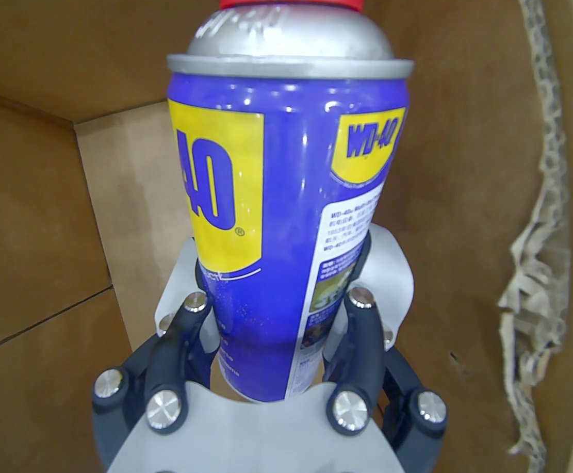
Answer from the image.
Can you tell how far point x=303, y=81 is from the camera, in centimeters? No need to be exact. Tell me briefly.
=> In camera coordinates, point x=303, y=81 has a depth of 6 centimeters.
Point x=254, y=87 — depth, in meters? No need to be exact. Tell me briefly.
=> Along the camera's viewing axis, point x=254, y=87 is 0.06 meters out.
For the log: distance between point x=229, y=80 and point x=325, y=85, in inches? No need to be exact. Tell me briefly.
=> Measured in 3D, the distance from point x=229, y=80 to point x=325, y=85 is 1 inch.
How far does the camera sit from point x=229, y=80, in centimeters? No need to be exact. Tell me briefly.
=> From where the picture was taken, point x=229, y=80 is about 6 centimeters away.
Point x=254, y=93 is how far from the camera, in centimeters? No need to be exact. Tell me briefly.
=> In camera coordinates, point x=254, y=93 has a depth of 6 centimeters.
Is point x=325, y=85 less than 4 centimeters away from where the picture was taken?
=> No.
